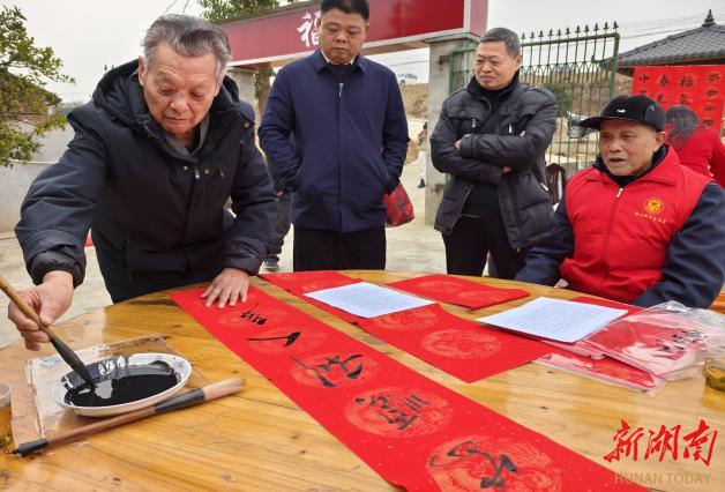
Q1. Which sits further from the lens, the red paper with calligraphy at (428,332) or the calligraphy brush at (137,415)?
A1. The red paper with calligraphy sits farther back.

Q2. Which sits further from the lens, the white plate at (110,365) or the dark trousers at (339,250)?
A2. The dark trousers sits farther back.

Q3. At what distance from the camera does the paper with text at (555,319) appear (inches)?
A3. Approximately 54.9 in.

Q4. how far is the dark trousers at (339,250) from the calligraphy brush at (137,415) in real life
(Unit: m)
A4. About 1.361 m apart.

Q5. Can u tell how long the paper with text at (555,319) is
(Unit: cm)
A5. I'd guess 29.9 cm.

